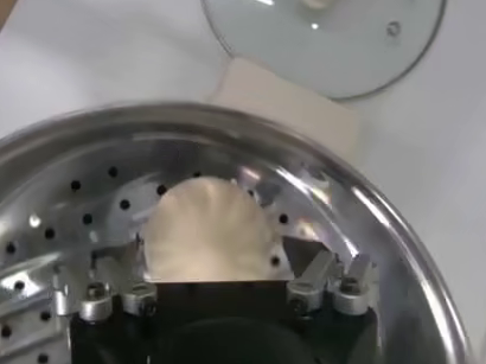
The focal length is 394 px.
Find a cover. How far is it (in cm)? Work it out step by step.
Location: (354, 20)
Edge pixels: (208, 18), (440, 18)
Apparent size = 440 - 208 = 232 px
Physical size ≈ 26.6 cm
Depth = focal length × physical size / apparent size = 394 × 26.6 / 232 = 45.2 cm
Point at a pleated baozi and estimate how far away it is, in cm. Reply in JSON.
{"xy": [202, 226], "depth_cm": 23.3}
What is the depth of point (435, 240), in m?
0.411
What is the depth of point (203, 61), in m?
0.417
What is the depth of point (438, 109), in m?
0.430
